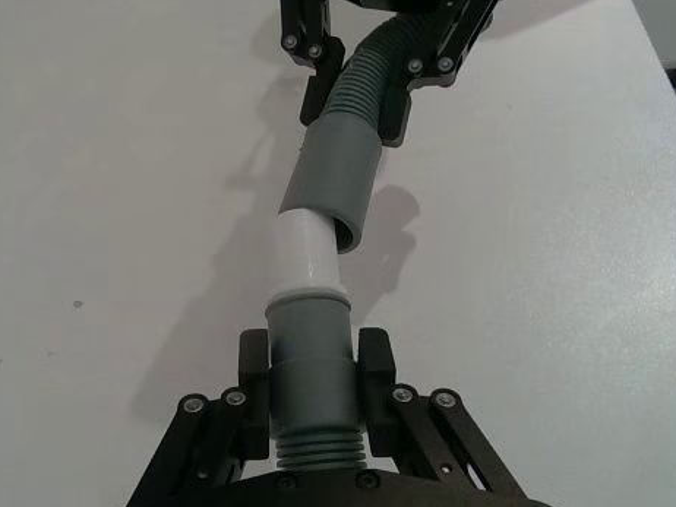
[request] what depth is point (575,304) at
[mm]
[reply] approximately 247 mm
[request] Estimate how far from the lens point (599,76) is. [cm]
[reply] approximately 33.1 cm
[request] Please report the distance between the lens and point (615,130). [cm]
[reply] approximately 30.8 cm
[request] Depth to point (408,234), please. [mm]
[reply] approximately 271 mm
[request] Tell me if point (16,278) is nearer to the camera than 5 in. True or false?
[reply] false
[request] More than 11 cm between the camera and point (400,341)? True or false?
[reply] true
